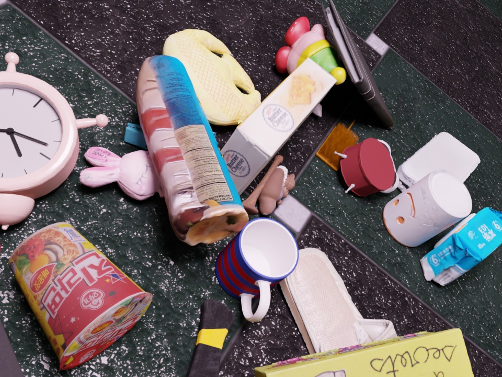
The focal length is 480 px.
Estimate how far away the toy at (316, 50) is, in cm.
76.1
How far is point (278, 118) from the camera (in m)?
0.643
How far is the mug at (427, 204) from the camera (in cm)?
72.3
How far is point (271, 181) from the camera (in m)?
0.626
